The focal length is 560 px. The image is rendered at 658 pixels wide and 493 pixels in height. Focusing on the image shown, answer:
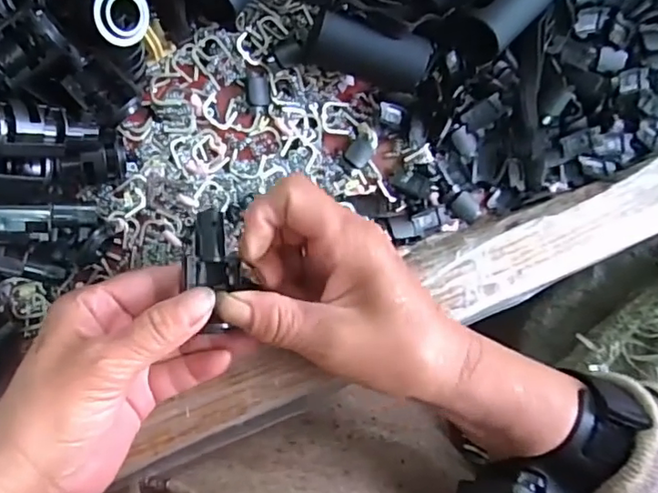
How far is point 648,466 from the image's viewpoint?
27.2cm

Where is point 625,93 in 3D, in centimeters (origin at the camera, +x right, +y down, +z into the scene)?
(16.8, -9.1, 35.8)

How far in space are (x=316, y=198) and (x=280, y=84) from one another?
0.378 ft

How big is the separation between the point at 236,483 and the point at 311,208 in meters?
0.14

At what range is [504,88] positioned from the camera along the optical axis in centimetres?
34.3

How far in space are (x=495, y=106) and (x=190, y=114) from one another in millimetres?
173

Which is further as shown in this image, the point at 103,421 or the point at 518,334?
the point at 518,334

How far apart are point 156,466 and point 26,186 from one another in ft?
0.50

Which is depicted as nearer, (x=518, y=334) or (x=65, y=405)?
(x=65, y=405)

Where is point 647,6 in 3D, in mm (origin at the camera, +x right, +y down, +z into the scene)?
(185, -144, 365)

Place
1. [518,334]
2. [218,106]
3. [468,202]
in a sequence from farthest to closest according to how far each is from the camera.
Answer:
[518,334] → [468,202] → [218,106]

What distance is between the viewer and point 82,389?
20.1 cm

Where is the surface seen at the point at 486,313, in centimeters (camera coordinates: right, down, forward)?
(8.4, 3.6, 33.6)

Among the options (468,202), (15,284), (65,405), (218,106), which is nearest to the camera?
(65,405)

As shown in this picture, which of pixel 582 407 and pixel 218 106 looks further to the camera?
pixel 218 106

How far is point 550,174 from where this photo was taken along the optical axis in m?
0.36

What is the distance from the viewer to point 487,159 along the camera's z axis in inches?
13.60

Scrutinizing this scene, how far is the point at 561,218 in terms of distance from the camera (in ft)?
1.16

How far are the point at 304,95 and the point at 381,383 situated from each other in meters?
0.17

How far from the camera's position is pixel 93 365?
0.20 m

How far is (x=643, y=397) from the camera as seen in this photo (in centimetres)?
28.4

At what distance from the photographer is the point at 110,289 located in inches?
9.28

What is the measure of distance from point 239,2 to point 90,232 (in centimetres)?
14.3
